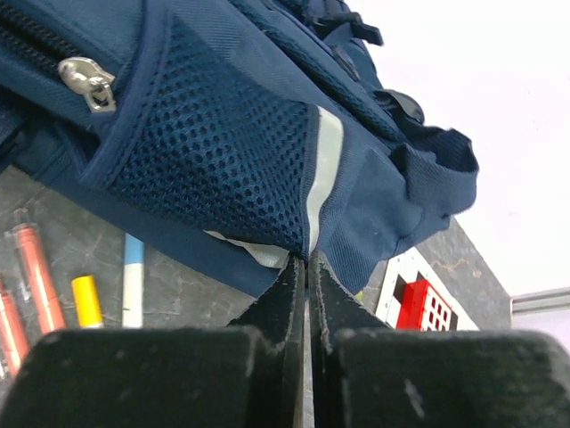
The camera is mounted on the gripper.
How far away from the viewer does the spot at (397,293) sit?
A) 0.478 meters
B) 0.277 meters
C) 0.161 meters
A
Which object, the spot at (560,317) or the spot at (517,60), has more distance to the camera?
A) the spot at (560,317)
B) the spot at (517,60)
A
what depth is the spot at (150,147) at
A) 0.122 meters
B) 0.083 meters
A
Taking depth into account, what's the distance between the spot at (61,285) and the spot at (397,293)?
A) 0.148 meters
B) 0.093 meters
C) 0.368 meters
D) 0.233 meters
C
